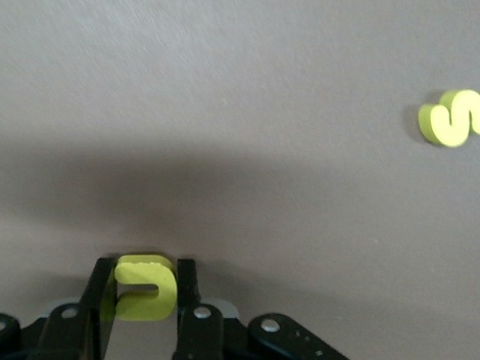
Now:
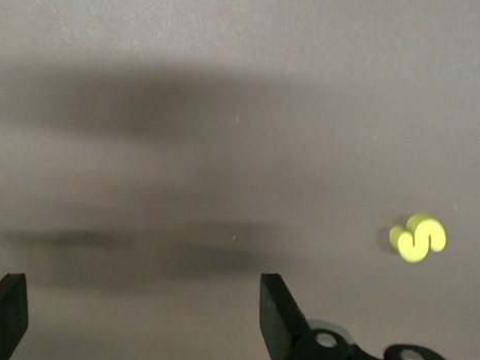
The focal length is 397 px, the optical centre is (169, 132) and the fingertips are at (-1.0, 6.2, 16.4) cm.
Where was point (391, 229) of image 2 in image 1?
[419, 108]
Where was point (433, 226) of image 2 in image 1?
[473, 98]
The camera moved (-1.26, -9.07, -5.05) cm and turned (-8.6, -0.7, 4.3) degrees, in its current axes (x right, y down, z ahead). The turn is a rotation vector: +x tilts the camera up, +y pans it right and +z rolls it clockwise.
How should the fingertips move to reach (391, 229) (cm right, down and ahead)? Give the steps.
Same point in image 1: (419, 108)
Lens distortion: small
Without the rotation = (419, 108) rotated by (8.6, 0.7, -4.3) degrees = (427, 27)
Shift in y = 27 - 229 = -202 px
Pixels from centre = 27 - 132 = -105 px
Depth = (focal length * move down - pixels from centre * move ahead) / shift = (397 * (-9.07) - (-105) * (-5.05)) / (-202) = (-3600.79 - 530.25) / (-202) = -4131.04 / (-202) = 20.5 cm
Right of the camera = (x - centre x) * depth / focal length = (391 - 169) * 20.5 / 397 = 11.5 cm
Down from the camera = (y - centre y) * depth / focal length = (229 - 132) * 20.5 / 397 = 5.0 cm
Offset = (right, down, depth) - fingertips = (11.5, 5.0, 20.5) - (-1.0, 6.2, 16.4) = (12.5, -1.2, 4.1) cm
Between the fingers? no
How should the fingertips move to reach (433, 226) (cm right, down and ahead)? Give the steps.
Same point in image 1: (473, 98)
Lens distortion: small
Without the rotation = (473, 98) rotated by (8.6, 0.7, -4.3) degrees = (484, 12)
Shift in y = 12 - 226 = -214 px
Pixels from centre = 12 - 132 = -120 px
Depth = (focal length * move down - pixels from centre * move ahead) / shift = (397 * (-9.07) - (-120) * (-5.05)) / (-214) = (-3600.79 - 606) / (-214) = -4206.79 / (-214) = 19.7 cm
Right of the camera: about 13.3 cm
Down from the camera: about 4.7 cm
Offset = (right, down, depth) - fingertips = (13.3, 4.7, 19.7) - (-1.0, 6.2, 16.4) = (14.3, -1.5, 3.3) cm
Between the fingers? no
